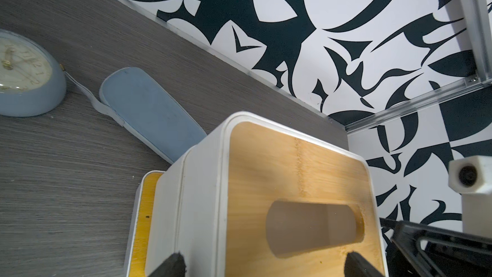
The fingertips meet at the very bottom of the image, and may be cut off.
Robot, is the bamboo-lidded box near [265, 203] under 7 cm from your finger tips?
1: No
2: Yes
2
